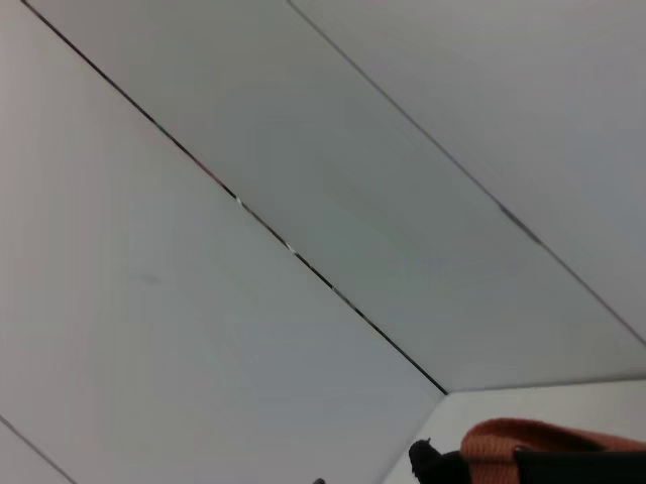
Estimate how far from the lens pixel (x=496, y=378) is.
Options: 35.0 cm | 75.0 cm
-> 75.0 cm
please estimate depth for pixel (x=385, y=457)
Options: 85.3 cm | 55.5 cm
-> 85.3 cm
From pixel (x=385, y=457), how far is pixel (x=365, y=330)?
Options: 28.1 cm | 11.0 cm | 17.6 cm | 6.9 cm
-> 17.6 cm
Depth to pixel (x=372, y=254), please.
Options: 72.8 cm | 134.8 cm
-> 72.8 cm
